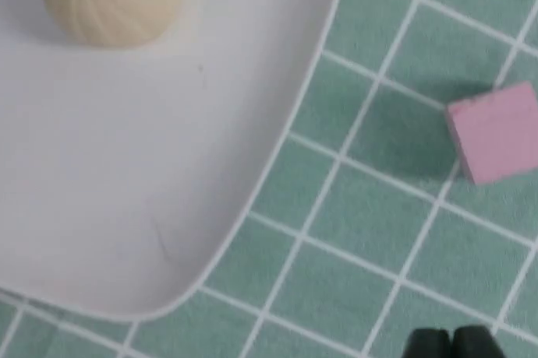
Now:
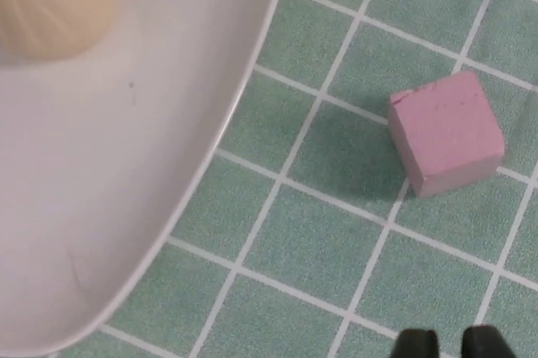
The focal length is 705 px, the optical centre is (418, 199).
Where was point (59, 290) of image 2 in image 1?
[154, 258]
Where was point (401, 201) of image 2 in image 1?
[451, 182]
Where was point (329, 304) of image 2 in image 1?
[383, 270]
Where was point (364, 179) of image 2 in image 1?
[418, 159]
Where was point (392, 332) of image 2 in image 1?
[437, 296]
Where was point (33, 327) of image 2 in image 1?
[136, 292]
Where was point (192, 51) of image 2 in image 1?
[257, 31]
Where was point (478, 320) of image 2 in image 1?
[514, 290]
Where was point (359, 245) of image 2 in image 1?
[411, 220]
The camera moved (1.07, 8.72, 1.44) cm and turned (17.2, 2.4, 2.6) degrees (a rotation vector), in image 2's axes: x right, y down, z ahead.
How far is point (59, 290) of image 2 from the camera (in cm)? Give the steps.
Same point in image 1: (154, 258)
Lens distortion: small
Corrected for the turn = (154, 258) rotated by (-17.2, -2.4, -2.6) degrees = (106, 501)
Disparity in y = 501 - 290 = 211 px
Pixels from centre = 501 - 199 = 302 px
Depth = (focal length * move down - pixels from centre * move ahead) / disparity = (705 * 8.72 - 302 * 1.44) / 211 = (6147.6 - 434.88) / 211 = 5712.72 / 211 = 27.1 cm
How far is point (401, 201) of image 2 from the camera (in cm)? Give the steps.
Same point in image 1: (451, 182)
Lens distortion: small
Corrected for the turn = (451, 182) rotated by (-17.2, -2.4, -2.6) degrees = (426, 398)
Disparity in y = 398 - 201 = 197 px
Pixels from centre = 398 - 199 = 199 px
Depth = (focal length * move down - pixels from centre * move ahead) / disparity = (705 * 8.72 - 199 * 1.44) / 197 = (6147.6 - 286.56) / 197 = 5861.04 / 197 = 29.8 cm
